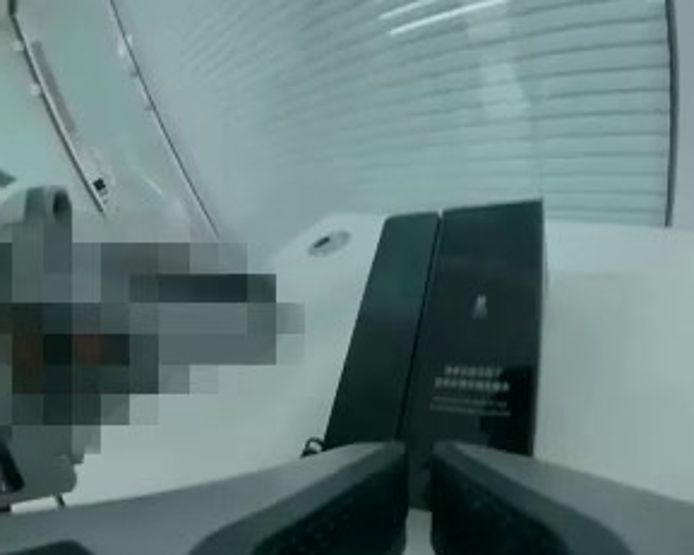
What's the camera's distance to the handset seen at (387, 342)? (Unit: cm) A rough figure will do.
21 centimeters

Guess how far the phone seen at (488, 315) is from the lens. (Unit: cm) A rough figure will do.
18 centimeters

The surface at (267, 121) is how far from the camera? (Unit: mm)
632 millimeters

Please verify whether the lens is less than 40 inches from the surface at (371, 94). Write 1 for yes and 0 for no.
1

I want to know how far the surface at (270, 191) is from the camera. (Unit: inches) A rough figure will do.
30 inches

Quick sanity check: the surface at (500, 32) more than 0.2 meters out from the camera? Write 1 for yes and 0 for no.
1

